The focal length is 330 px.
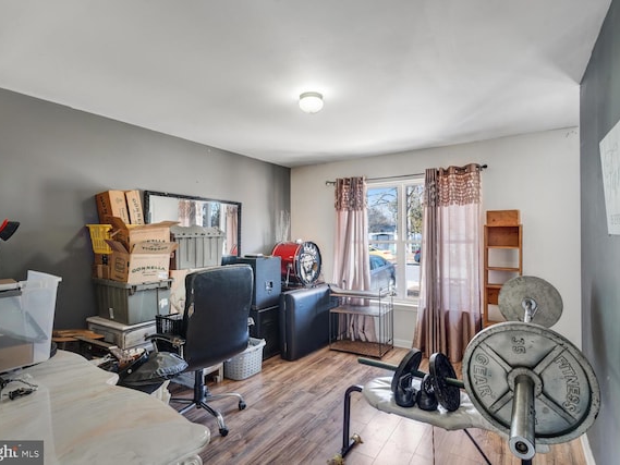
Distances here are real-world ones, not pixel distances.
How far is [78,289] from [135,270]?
58 cm

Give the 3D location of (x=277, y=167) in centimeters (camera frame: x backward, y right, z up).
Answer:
(-460, -45, 91)

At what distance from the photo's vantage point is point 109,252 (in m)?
2.55

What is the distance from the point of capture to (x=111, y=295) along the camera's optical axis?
99.7 inches

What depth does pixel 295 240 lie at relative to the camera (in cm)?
476

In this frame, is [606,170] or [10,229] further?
[10,229]

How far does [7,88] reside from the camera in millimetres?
2254

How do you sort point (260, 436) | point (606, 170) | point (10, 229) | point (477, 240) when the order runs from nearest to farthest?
point (606, 170)
point (10, 229)
point (260, 436)
point (477, 240)

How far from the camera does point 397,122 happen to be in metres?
2.91

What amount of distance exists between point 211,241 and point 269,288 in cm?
84

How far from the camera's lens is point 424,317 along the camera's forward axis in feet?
12.0

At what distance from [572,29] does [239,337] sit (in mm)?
2657

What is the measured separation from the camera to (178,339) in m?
2.09

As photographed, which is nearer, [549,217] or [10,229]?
[10,229]

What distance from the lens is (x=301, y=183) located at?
472 centimetres

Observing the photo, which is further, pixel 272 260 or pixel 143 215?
pixel 272 260

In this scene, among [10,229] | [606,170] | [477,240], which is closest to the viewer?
[606,170]

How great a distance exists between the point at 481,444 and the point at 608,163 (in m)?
1.85

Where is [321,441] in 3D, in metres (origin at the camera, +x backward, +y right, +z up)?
(-2.15, 0.08, -1.36)

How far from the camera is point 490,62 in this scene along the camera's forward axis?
74.8 inches

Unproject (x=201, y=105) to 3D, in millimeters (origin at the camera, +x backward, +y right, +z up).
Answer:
(-2538, -830, 973)

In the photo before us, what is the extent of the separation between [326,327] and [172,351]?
2.19 metres

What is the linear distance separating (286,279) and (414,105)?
239 cm
